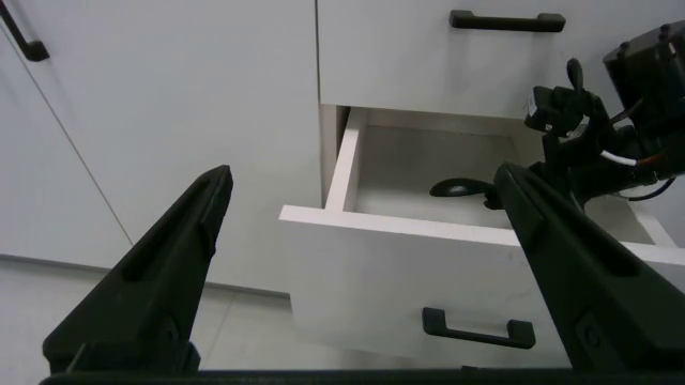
How far is the spot at pixel (463, 62) from where the picture was taken?
a: 8.2 in b: 14.5 in
-> b
What's the straight distance from the spot at pixel (50, 310) over to the spot at pixel (463, 62)?
a: 21.9 in b: 7.4 in c: 12.8 in d: 37.6 in
-> d
Say the depth of the spot at pixel (250, 134).
a: 9.3 in b: 18.1 in
-> b
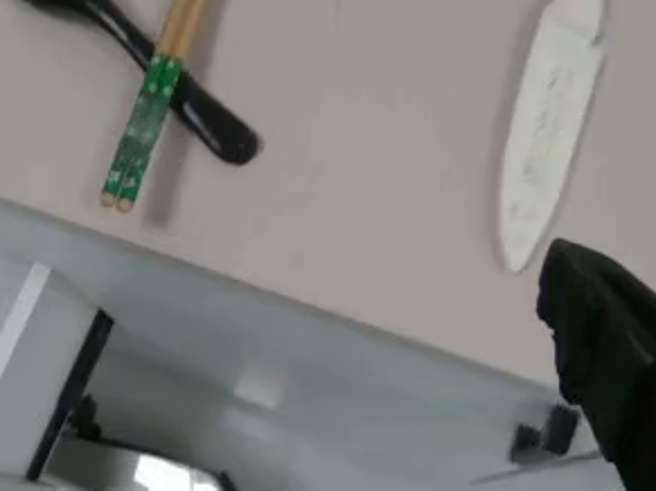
How far is the spot at pixel (566, 208) from where the picture was taken?
a: 8.4 in b: 18.5 in c: 12.5 in
-> c
What's the straight distance from the spot at pixel (296, 59) over to the spot at pixel (566, 208)?
a: 5.3 in b: 8.1 in c: 3.4 in
-> a
Say the depth of the spot at pixel (213, 210).
a: 12.5 in b: 22.9 in
-> a
